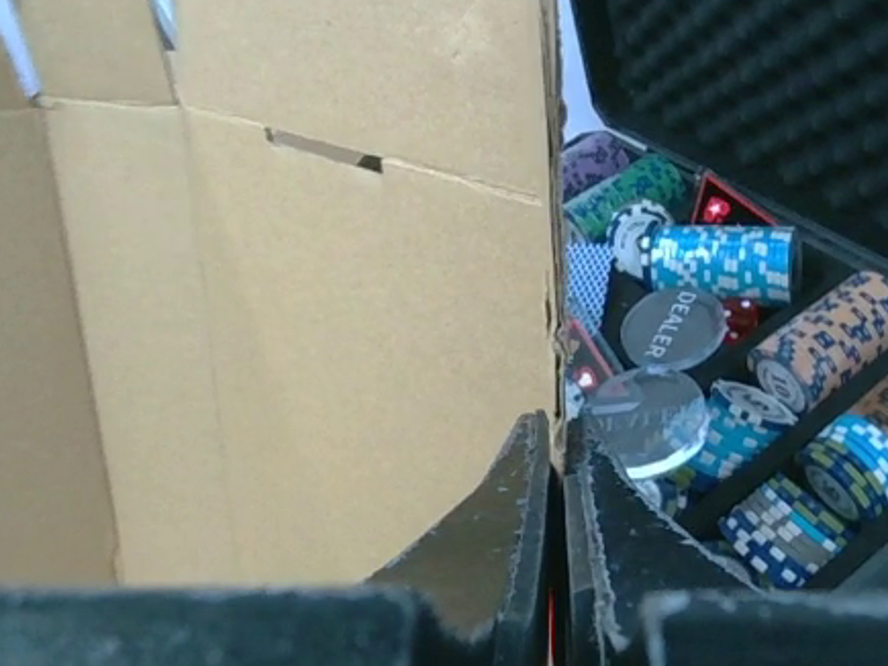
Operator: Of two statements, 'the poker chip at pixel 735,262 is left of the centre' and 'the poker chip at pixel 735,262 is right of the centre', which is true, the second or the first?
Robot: The second.
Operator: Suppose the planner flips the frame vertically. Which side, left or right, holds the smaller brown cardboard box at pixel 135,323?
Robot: Left.
